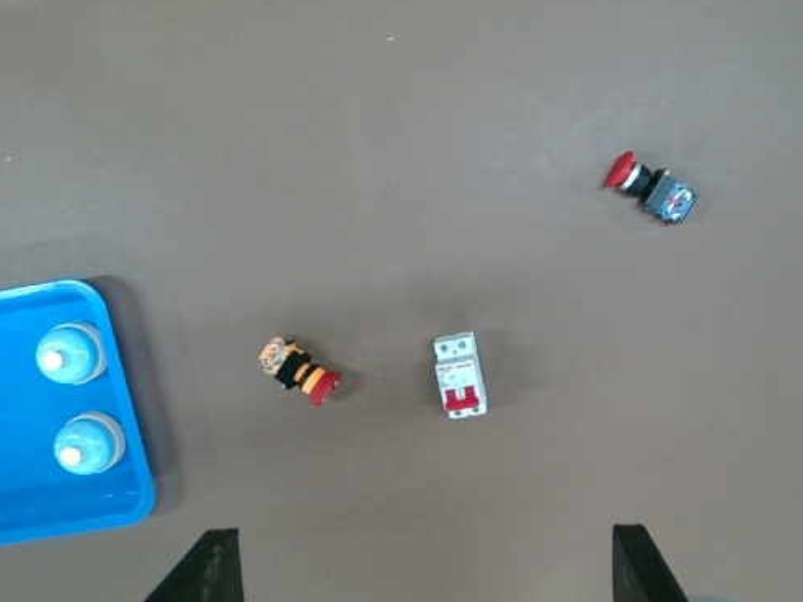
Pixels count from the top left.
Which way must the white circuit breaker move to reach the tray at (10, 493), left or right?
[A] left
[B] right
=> [A]
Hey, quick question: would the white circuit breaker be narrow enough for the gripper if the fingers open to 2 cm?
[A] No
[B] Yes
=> [A]
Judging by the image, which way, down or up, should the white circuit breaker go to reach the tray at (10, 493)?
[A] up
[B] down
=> [B]
